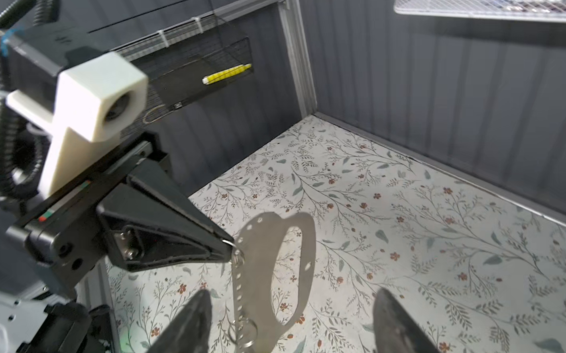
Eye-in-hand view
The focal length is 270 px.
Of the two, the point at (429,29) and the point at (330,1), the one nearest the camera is the point at (429,29).
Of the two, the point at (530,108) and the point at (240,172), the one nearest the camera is the point at (530,108).
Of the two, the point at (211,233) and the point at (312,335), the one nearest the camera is the point at (211,233).
